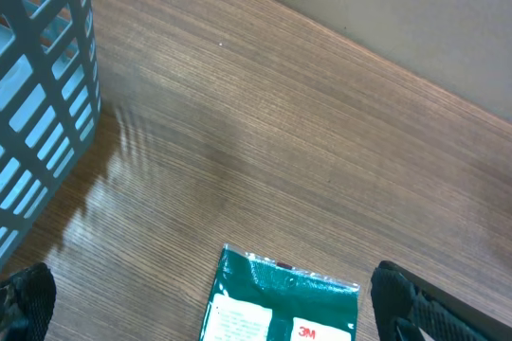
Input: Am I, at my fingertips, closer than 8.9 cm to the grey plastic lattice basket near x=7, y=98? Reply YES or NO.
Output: NO.
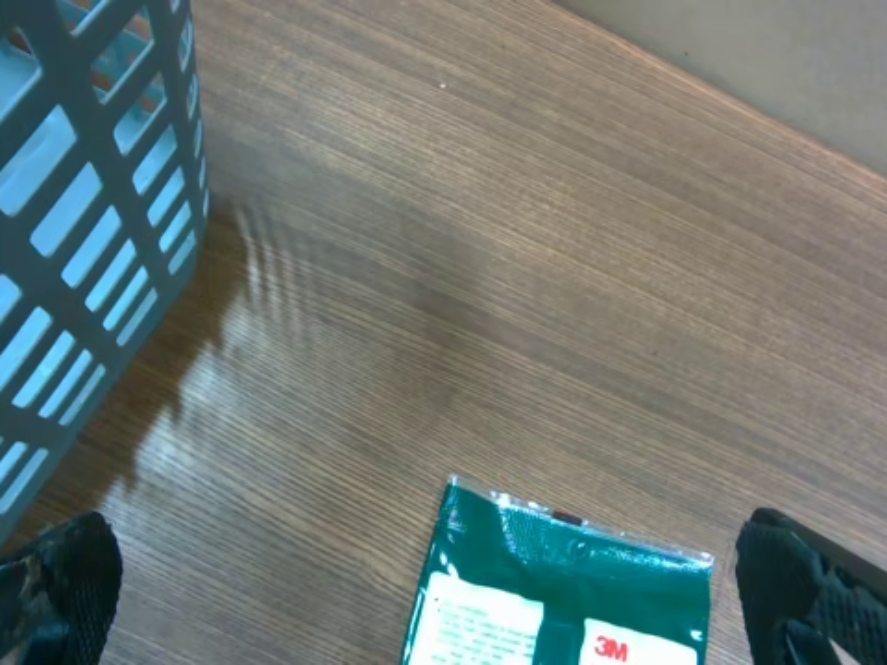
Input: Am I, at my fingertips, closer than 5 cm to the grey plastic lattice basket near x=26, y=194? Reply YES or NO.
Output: NO.
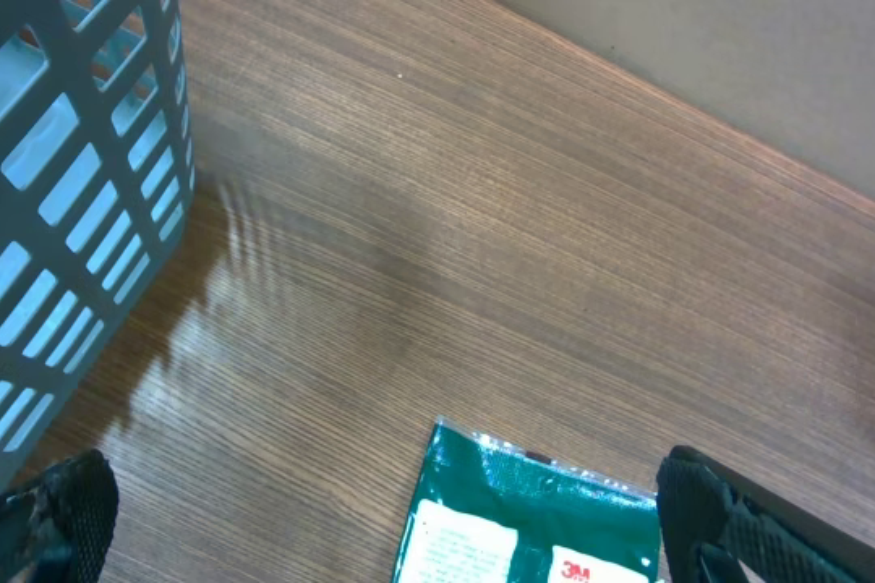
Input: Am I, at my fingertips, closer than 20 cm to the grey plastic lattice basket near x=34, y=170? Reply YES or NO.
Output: YES.
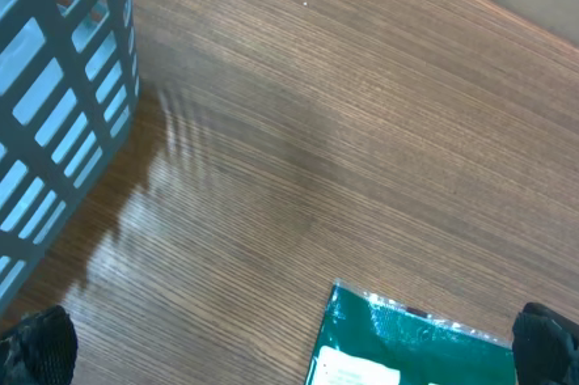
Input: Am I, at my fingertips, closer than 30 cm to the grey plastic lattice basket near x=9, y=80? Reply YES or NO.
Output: YES.
